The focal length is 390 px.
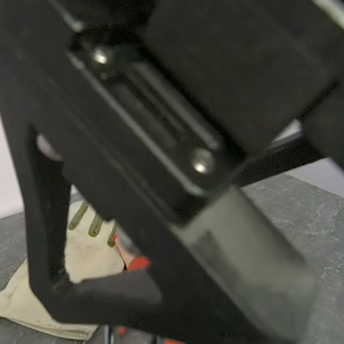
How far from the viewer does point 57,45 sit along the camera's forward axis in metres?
0.053

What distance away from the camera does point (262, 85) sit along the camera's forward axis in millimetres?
56

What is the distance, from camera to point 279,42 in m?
0.054

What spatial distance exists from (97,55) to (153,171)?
0.058 feet

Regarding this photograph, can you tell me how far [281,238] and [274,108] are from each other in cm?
2.2

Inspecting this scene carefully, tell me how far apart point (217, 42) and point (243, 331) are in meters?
0.037

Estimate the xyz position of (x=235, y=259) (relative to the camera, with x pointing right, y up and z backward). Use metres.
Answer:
(0.009, -0.012, -0.058)

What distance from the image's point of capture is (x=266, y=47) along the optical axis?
0.179ft

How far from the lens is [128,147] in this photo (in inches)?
2.08

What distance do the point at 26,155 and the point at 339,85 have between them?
1.99 inches

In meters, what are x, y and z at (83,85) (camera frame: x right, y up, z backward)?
(-0.012, 0.011, -0.053)

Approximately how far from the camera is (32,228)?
0.087 m

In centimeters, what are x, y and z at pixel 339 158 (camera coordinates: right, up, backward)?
(2.1, 0.2, -5.5)

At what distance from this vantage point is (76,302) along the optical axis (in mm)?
94

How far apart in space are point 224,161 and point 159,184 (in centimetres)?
1.1

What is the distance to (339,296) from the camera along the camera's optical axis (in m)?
0.499

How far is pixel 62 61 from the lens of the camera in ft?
0.174
